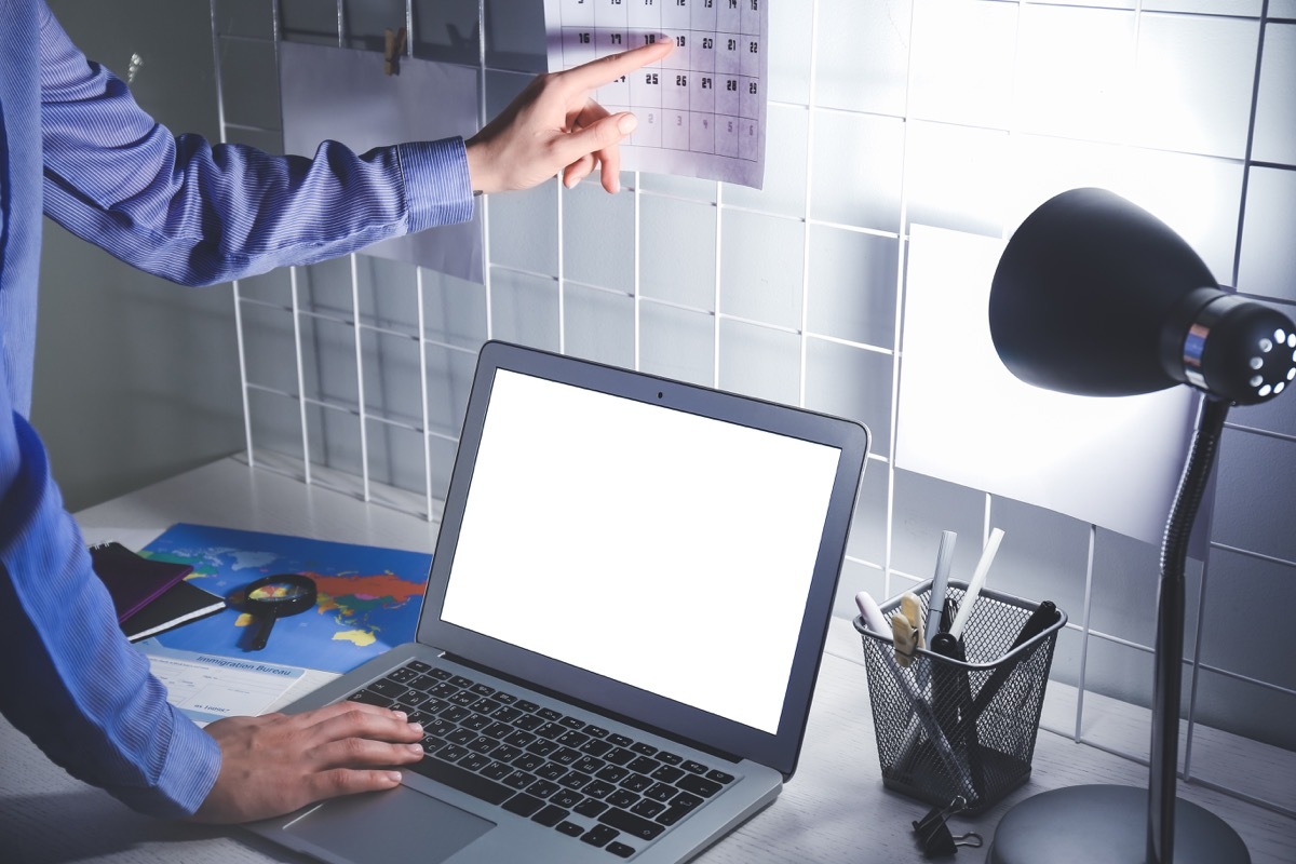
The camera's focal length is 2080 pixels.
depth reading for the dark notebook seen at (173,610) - 4.9 feet.
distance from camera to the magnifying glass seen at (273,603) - 4.9 feet.
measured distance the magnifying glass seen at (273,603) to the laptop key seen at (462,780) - 0.9 feet.
